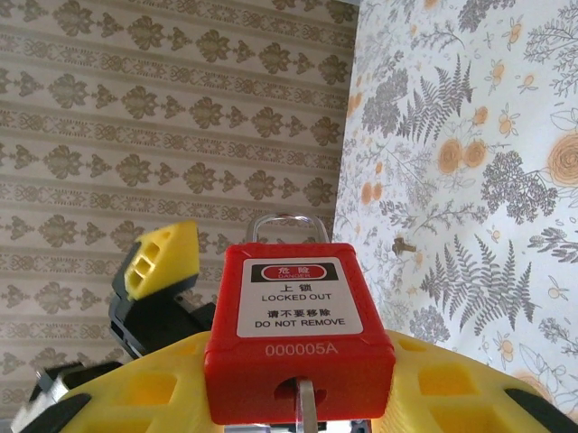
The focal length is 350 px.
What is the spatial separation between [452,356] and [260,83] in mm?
781

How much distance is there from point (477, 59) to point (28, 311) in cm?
89.8

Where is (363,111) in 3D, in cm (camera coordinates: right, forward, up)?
(13.4, 65.9, 19.6)

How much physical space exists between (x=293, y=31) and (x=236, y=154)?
30.4 cm

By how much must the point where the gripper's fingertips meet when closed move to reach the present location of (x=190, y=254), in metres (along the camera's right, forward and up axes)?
(-0.075, 0.161, 0.008)

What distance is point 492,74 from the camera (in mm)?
353

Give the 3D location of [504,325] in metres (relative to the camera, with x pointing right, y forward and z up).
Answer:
(0.190, 0.311, -0.097)

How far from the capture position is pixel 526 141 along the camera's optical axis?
0.31m

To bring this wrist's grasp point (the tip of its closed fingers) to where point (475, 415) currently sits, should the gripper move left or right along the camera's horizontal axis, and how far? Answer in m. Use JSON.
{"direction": "right", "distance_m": 0.029}

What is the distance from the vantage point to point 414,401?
2.54 inches

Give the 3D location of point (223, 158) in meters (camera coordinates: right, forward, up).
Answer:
(-0.150, 0.777, 0.128)

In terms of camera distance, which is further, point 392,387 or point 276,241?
point 276,241

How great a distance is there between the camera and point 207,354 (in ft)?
0.23

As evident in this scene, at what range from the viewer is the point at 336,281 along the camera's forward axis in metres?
0.09

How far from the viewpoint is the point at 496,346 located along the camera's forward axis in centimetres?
31.8

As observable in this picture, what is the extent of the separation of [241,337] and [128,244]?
2.490 feet

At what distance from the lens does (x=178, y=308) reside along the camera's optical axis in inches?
10.53

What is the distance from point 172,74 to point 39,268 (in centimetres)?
48.7

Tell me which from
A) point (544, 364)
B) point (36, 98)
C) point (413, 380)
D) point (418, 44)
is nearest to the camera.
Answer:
point (413, 380)

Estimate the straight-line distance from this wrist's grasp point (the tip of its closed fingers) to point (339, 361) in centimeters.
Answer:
2.6

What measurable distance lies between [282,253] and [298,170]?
72.6 cm

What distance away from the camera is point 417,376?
0.07 meters

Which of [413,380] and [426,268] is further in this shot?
[426,268]

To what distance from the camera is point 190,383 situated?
6.9cm

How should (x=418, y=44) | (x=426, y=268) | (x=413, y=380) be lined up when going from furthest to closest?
(x=418, y=44)
(x=426, y=268)
(x=413, y=380)

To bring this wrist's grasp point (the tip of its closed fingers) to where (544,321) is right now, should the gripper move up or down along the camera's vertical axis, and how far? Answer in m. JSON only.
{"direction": "down", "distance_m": 0.048}

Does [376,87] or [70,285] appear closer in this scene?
[376,87]
